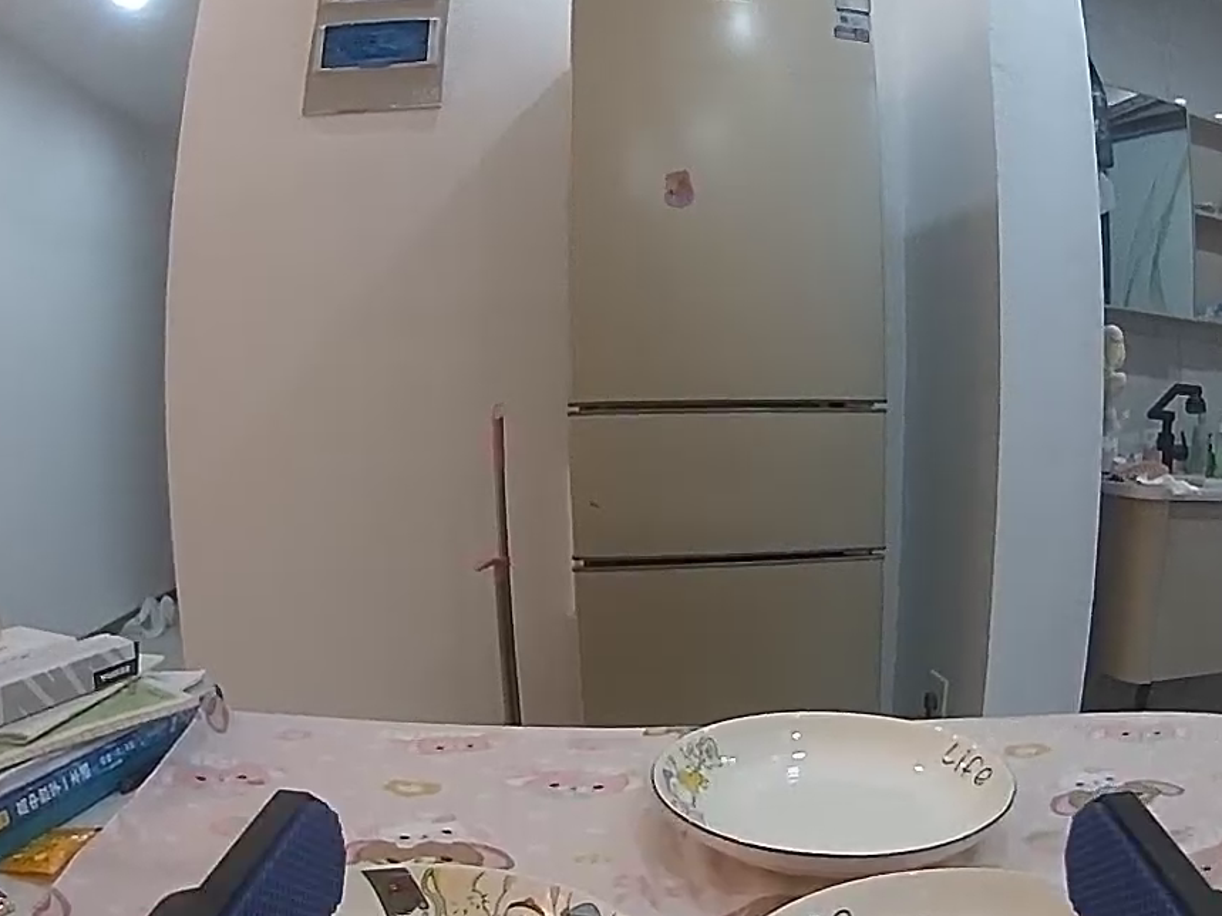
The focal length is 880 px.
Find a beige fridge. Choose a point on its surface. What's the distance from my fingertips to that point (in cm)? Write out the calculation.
Where the fingertips would meet: pixel (703, 771), depth ≈ 13.1 cm
Beige fridge: pixel (726, 132), depth ≈ 131.4 cm
Forward = object depth - fingertip depth = 131.4 - 13.1 = 118.3 cm
Right of the fingertips ≈ 3.4 cm
Down from the fingertips ≈ -70.3 cm
Straight-line distance = √(forward² + right² + down²) = √(118.3² + 3.4² + (-70.3)²) = 137.7 cm
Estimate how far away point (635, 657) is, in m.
1.414
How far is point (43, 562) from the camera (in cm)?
267.1
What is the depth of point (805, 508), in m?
1.427
